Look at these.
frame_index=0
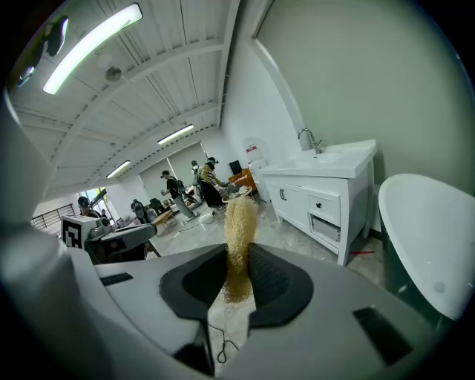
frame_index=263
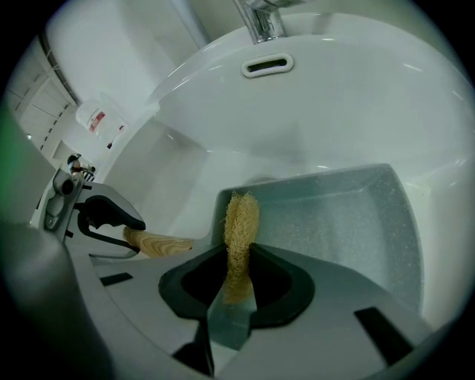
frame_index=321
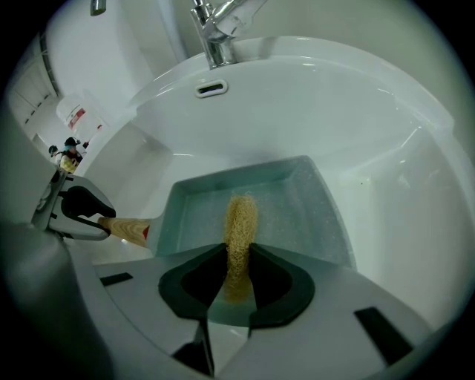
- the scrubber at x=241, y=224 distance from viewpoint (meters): 0.1
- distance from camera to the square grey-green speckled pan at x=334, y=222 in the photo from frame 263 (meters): 0.1
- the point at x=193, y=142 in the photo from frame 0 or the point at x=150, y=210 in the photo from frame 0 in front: point at x=150, y=210 in the photo from frame 0
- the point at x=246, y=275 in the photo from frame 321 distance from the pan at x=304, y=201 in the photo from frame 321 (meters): 0.1
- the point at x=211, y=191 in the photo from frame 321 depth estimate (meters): 0.2
